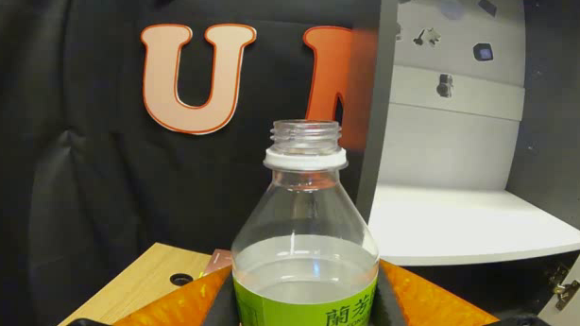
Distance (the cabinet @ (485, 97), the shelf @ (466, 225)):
30 cm.
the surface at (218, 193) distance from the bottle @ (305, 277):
71 cm.
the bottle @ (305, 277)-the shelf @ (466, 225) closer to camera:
The bottle.
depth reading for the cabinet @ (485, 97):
48 cm.
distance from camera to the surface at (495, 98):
48 cm.
